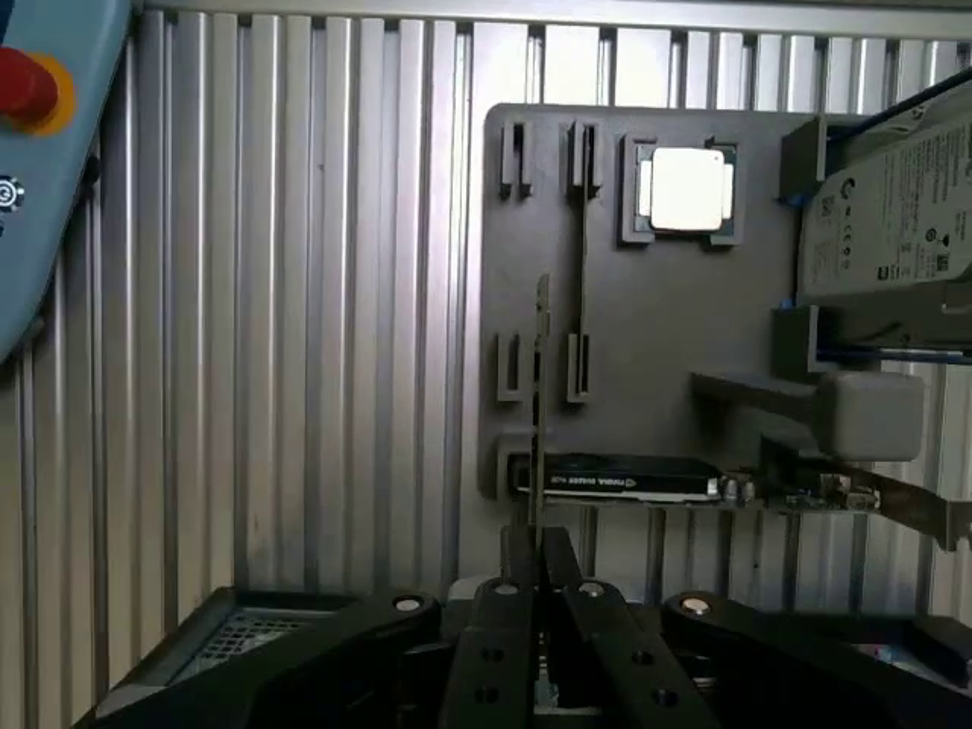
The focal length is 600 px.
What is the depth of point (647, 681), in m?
0.077
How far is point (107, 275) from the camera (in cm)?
32.9
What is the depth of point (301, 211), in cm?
32.9
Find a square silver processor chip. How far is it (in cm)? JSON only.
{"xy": [687, 181], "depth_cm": 31.0}
